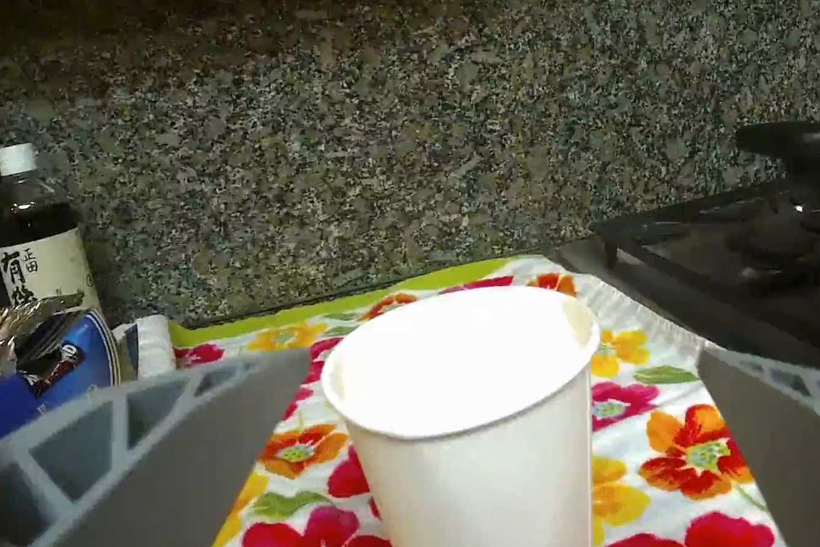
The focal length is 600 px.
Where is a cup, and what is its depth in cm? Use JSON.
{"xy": [461, 395], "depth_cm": 20.9}
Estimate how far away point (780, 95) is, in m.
0.729
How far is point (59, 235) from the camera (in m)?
0.444
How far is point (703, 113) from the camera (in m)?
0.702
